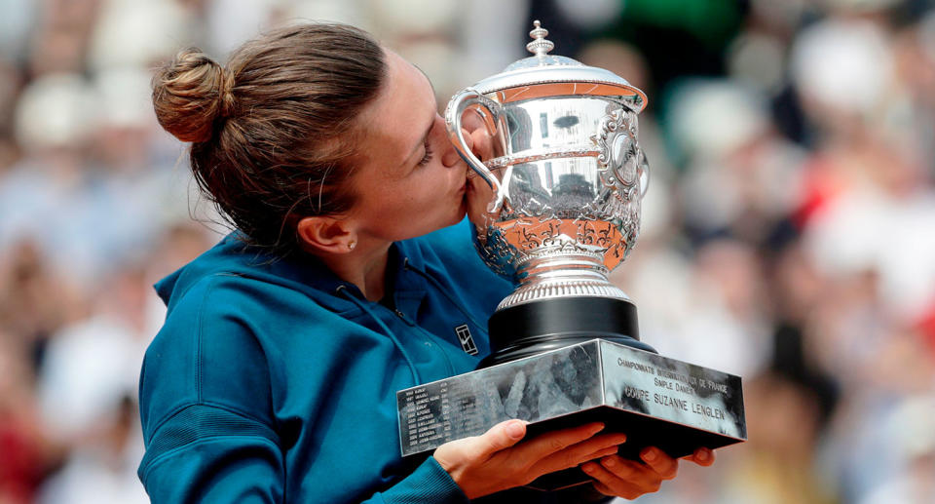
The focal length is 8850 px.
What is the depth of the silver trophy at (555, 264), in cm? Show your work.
Endpoints: (534, 23), (534, 435)
True size: about 29.9 cm
Apparent size = 435 - 23 = 412 px
Depth = focal length * true size / apparent size = 8850 * 29.9 / 412 = 642.3 cm
